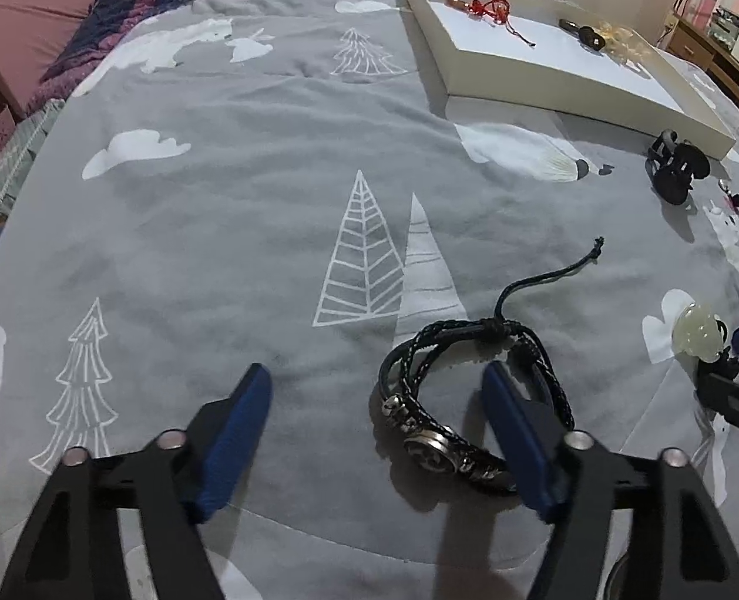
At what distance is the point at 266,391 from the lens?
4.48 inches

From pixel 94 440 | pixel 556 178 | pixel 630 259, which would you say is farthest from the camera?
pixel 556 178

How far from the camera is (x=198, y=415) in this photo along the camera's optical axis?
0.279 ft

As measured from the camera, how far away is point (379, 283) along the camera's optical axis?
14.3 centimetres

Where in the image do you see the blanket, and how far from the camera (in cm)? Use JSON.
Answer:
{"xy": [258, 208], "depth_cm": 15.5}

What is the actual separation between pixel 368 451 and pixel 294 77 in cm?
22.3

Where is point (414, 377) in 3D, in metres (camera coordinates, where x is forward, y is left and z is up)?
(0.126, -0.016, -0.028)

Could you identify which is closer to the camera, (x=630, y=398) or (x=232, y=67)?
(x=630, y=398)

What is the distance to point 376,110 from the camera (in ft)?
0.628

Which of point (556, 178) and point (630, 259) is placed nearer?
point (630, 259)

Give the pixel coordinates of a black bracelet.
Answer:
(452, 425)

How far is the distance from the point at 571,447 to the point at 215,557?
0.116 meters

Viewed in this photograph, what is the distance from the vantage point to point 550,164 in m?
0.182

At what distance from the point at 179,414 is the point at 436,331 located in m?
0.098

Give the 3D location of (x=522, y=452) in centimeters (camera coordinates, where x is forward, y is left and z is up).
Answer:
(7.9, -3.8, -3.9)

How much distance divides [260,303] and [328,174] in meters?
0.072

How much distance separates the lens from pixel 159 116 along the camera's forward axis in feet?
0.604

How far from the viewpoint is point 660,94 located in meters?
0.266

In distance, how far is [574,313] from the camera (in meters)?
0.142
